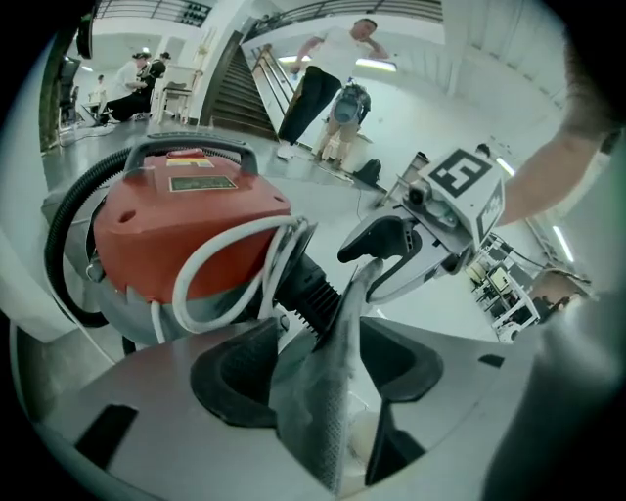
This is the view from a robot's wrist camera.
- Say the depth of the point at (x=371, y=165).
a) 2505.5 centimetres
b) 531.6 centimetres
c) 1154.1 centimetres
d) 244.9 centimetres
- d
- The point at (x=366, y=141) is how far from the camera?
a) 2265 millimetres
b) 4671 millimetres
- a
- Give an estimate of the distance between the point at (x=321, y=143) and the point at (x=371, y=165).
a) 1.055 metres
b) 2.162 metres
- a
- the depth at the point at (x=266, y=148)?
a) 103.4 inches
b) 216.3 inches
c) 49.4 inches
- c
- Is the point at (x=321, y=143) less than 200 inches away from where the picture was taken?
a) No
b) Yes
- b
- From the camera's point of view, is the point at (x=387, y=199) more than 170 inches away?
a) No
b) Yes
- a
